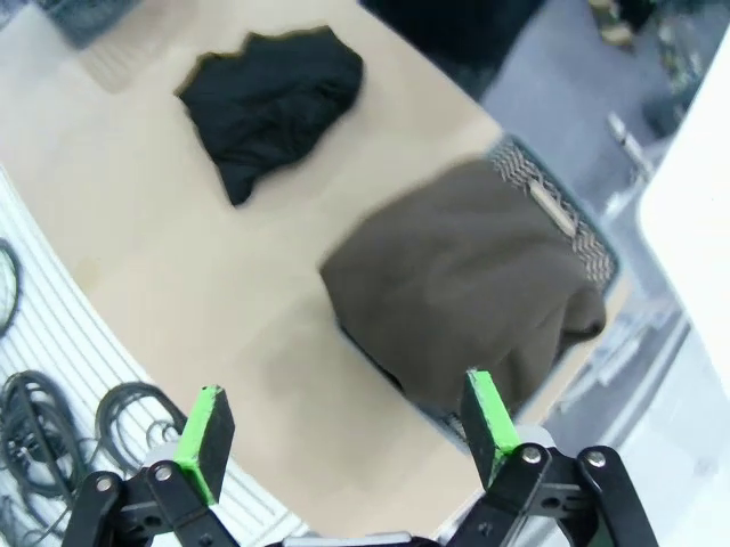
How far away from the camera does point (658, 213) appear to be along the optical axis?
2.050 ft

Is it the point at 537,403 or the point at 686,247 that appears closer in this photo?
the point at 537,403

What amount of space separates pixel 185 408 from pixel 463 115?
56.2 cm

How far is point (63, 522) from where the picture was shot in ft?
1.77

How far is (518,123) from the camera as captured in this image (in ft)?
5.15

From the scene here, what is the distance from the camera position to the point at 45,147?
1.565 feet

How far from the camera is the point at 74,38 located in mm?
463

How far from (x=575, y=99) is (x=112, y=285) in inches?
76.62

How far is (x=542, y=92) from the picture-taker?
5.266ft

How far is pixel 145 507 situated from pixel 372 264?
28.4cm

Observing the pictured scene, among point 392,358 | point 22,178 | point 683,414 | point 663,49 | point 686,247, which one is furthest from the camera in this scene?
point 663,49

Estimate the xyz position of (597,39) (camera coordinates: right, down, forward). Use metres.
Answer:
(1.243, -1.316, 1.704)

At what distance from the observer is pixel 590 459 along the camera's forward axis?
8.7 centimetres

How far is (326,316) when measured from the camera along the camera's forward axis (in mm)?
521

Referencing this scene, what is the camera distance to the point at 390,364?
1.183ft

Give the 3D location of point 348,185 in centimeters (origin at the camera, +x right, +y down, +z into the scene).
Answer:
(-2.2, -13.1, 53.7)

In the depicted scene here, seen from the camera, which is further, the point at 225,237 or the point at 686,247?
the point at 686,247

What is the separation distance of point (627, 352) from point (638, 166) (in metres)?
0.90

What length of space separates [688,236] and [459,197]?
61.3cm

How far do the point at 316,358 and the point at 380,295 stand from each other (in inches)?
7.81

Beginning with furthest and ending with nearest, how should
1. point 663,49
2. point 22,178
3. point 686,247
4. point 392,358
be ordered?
1. point 663,49
2. point 686,247
3. point 22,178
4. point 392,358

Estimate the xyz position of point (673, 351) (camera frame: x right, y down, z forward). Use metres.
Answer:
(1.488, 0.324, 1.600)

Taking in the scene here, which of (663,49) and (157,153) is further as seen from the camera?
(663,49)
